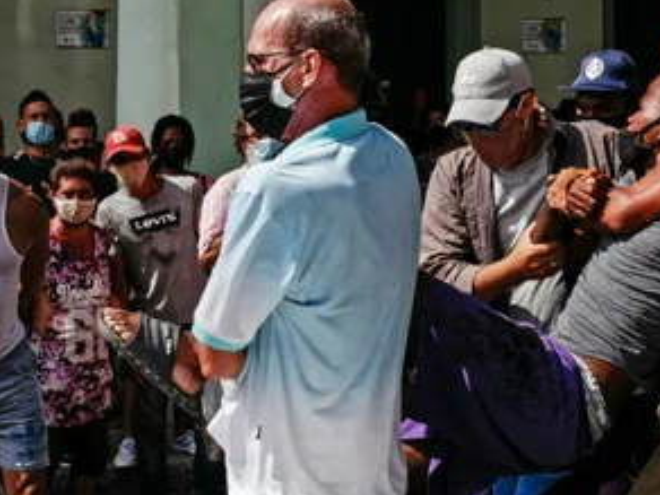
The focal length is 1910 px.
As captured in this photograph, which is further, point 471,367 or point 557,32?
point 557,32

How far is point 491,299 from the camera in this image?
501cm

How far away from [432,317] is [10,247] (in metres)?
2.87

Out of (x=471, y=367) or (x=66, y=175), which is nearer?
(x=471, y=367)

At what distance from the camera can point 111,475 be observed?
9.49 metres

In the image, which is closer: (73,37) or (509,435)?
(509,435)

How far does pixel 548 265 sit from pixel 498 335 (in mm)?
643

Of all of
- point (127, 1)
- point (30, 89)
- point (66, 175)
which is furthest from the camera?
point (30, 89)

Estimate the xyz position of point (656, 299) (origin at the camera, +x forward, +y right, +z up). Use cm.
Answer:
(422, 73, -12)

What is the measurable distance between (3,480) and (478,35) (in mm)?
9469

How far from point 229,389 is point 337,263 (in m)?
0.35

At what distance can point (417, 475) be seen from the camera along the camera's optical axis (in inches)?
179

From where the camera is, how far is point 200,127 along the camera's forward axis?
11.6 m

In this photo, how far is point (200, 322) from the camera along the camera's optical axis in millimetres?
3670

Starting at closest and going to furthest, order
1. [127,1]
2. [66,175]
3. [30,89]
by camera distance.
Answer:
[66,175] → [127,1] → [30,89]

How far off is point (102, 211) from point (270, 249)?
4.95m

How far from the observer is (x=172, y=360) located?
4.01 meters

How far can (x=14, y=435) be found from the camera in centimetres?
646

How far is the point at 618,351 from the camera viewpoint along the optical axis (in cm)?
421

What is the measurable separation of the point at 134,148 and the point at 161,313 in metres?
0.73

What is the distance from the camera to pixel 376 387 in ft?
12.5

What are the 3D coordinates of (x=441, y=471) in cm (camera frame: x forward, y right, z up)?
(403, 24, -47)

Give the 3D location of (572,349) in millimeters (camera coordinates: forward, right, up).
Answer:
(4310, 550, -231)
